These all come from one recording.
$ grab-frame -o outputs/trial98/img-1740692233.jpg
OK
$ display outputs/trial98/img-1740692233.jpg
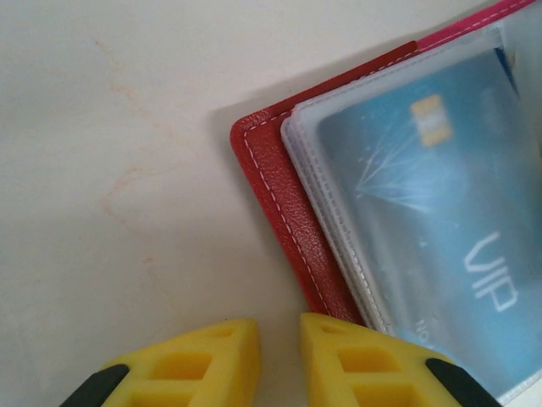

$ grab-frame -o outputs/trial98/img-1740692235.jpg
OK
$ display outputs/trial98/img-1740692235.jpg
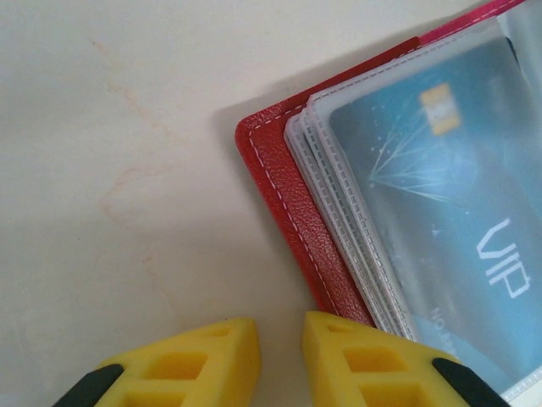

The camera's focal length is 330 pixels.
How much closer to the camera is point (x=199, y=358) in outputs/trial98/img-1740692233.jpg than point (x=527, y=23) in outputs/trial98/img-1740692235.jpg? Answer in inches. 0.9 inches
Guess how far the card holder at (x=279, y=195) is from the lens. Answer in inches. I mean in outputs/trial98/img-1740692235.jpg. 3.3 inches
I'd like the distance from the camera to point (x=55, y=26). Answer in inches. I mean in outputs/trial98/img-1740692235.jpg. 3.0 inches
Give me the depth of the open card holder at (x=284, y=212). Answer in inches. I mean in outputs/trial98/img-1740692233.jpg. 3.1 inches
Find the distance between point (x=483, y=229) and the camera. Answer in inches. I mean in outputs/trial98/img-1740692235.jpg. 3.3 inches
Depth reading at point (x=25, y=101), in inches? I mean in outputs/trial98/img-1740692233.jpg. 3.0 inches
